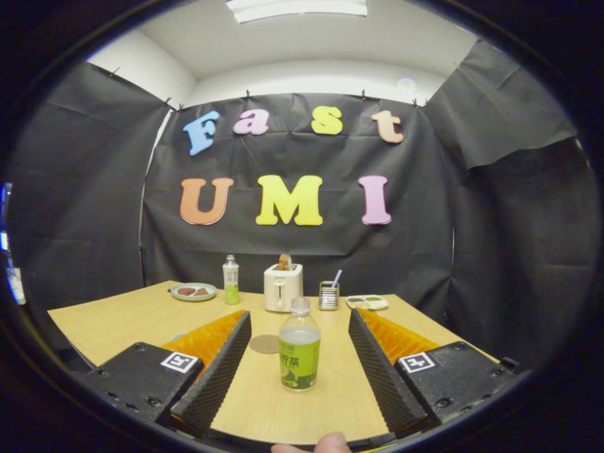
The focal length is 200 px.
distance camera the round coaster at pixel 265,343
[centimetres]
~40.8 centimetres
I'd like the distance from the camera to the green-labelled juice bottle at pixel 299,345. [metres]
~0.204 metres
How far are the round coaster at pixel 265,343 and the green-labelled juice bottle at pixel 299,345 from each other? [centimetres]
~27.6 centimetres
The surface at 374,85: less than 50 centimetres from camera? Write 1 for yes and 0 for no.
0
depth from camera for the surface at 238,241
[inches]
~38.9 inches
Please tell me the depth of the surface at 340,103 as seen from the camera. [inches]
~41.6 inches
